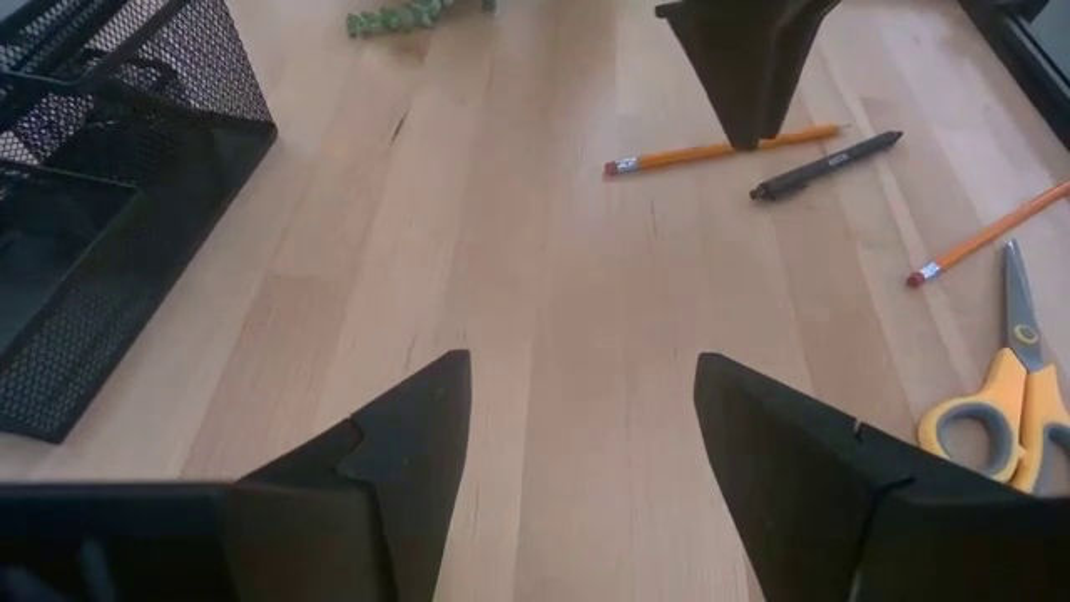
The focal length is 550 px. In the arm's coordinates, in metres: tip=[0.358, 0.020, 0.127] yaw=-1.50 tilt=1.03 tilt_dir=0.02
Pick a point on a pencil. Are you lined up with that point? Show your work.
Pencil: pixel (933, 268)
Going straight down, the gripper lands at: (534, 559)
Error right in the image ≈ 0.230 m
Error up in the image ≈ 0.155 m
Image right, in the arm's axes = (cos(yaw), sin(yaw)) = (cos(-1.50), sin(-1.50)) = (0.071, -0.997)
Image up, in the arm's axes = (-sin(yaw), cos(yaw)) = (0.997, 0.071)
Move = error right · image right + error up · image up = 0.230 · (0.071, -0.997) + 0.155 · (0.997, 0.071) = (0.171, -0.218) m
Target = tip + move = (0.358, 0.020) + (0.171, -0.218) = (0.529, -0.198) m
Length of the move = √(0.171² + (-0.218)²) = 0.277 m
Lined up (within 0.02 m)? 0.277 ≥ 0.02, so no
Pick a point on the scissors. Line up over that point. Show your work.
Scissors: pixel (1015, 407)
Going straight down, the gripper lands at: (534, 559)
Error right in the image ≈ 0.230 m
Error up in the image ≈ 0.068 m
Image right, in the arm's axes = (cos(yaw), sin(yaw)) = (cos(-1.50), sin(-1.50)) = (0.071, -0.997)
Image up, in the arm's axes = (-sin(yaw), cos(yaw)) = (0.997, 0.071)
Move = error right · image right + error up · image up = 0.230 · (0.071, -0.997) + 0.068 · (0.997, 0.071) = (0.084, -0.224) m
Target = tip + move = (0.358, 0.020) + (0.084, -0.224) = (0.442, -0.204) m
Length of the move = √(0.084² + (-0.224)²) = 0.239 m
Lined up to begin with (within 0.02 m)? 0.239 ≥ 0.02, so no
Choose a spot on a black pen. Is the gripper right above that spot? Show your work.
Black pen: pixel (786, 184)
Going straight down, the gripper lands at: (534, 559)
Error right in the image ≈ 0.157 m
Error up in the image ≈ 0.215 m
Image right, in the arm's axes = (cos(yaw), sin(yaw)) = (cos(-1.50), sin(-1.50)) = (0.071, -0.997)
Image up, in the arm's axes = (-sin(yaw), cos(yaw)) = (0.997, 0.071)
Move = error right · image right + error up · image up = 0.157 · (0.071, -0.997) + 0.215 · (0.997, 0.071) = (0.226, -0.141) m
Target = tip + move = (0.358, 0.020) + (0.226, -0.141) = (0.584, -0.121) m
Length of the move = √(0.226² + (-0.141)²) = 0.266 m
Lined up (within 0.02 m)? 0.266 ≥ 0.02, so no
